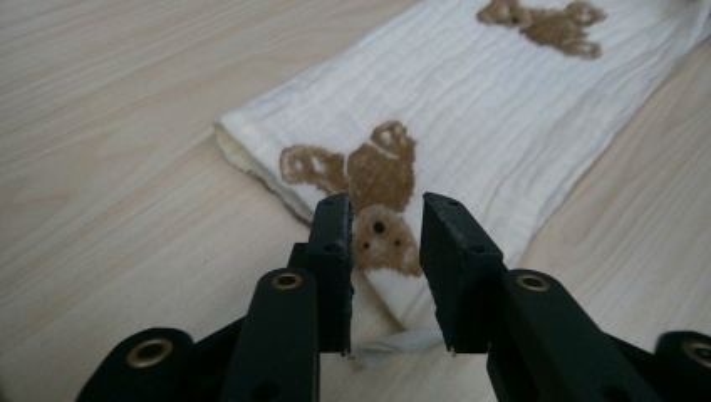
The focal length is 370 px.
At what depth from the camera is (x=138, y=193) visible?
6.43 inches

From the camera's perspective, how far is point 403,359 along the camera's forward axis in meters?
0.136

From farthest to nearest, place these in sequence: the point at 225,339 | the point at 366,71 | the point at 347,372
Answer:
the point at 366,71
the point at 347,372
the point at 225,339

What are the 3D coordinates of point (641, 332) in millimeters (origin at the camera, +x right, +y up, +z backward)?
(115, -53, -145)

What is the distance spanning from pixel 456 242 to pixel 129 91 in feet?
0.637

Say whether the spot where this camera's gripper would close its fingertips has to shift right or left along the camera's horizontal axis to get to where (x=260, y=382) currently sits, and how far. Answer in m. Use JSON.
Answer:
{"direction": "left", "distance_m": 0.022}

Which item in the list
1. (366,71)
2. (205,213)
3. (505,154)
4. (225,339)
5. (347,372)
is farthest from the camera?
(366,71)

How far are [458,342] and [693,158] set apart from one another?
0.197 m

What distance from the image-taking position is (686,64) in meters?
0.224

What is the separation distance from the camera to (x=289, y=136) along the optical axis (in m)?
0.180

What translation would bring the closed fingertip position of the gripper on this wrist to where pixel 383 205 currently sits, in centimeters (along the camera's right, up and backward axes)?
(0.3, 0.6, -4.8)

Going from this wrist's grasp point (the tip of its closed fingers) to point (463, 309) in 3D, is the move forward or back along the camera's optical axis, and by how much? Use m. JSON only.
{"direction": "back", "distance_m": 0.037}

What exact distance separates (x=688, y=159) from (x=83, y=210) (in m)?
0.295

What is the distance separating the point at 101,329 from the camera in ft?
0.444

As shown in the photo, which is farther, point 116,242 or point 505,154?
point 505,154

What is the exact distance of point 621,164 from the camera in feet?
0.604

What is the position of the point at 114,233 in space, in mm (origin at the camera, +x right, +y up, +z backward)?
(-102, -14, -153)

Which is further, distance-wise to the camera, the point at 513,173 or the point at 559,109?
the point at 559,109

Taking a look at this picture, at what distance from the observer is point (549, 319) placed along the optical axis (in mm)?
60

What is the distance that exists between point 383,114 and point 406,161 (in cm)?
3.3

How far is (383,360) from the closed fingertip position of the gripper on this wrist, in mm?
57

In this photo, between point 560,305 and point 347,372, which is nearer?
point 560,305

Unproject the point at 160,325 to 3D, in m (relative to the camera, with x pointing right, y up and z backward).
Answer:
(-0.074, -0.047, -0.137)

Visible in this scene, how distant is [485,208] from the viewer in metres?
0.168

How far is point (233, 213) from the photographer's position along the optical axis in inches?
6.33

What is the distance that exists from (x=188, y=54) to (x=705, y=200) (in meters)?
0.282

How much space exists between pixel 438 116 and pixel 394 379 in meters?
0.130
